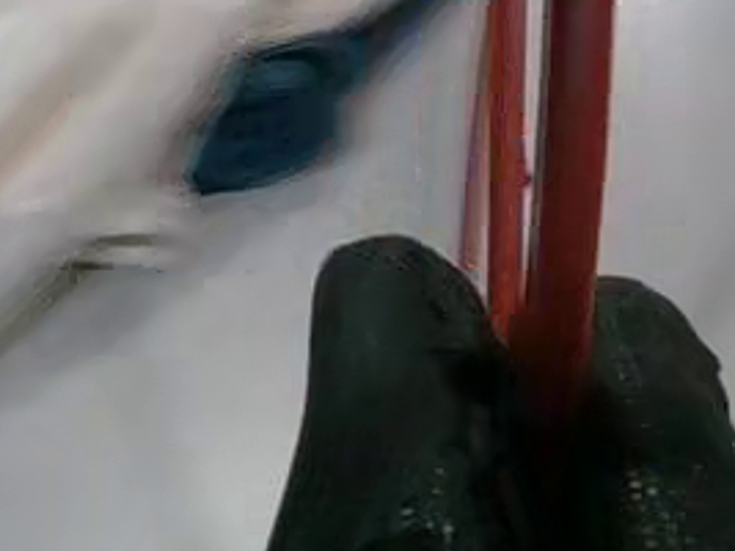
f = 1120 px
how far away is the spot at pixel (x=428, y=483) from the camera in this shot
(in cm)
6.3
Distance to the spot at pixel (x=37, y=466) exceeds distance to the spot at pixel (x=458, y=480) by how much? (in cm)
16.6
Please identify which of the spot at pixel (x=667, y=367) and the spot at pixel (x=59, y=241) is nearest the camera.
spot at pixel (x=667, y=367)
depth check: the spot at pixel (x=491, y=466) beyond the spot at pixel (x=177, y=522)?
Nope.
